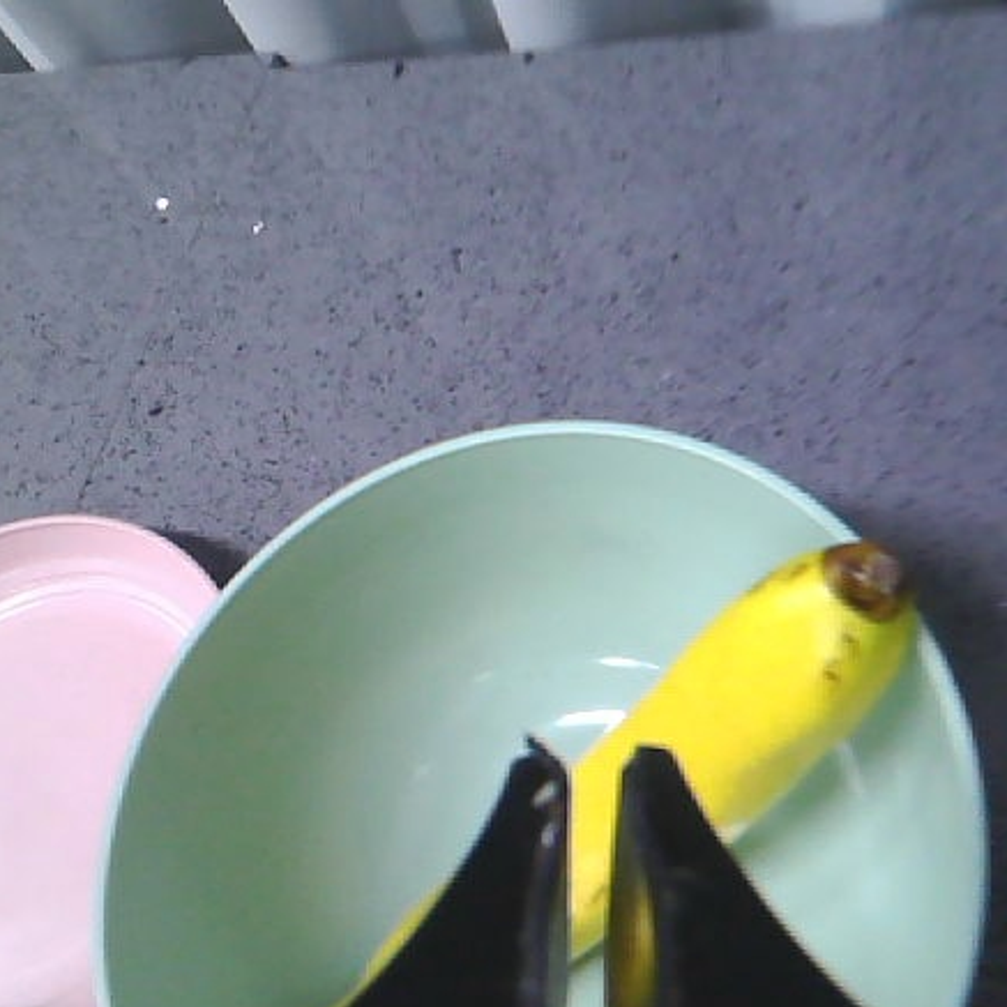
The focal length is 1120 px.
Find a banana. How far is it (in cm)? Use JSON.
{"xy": [793, 662], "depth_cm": 22.4}
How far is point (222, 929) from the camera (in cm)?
27.6
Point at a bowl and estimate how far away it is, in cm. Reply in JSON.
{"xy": [503, 586], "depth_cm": 32.2}
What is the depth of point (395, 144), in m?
0.50
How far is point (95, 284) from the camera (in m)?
0.51
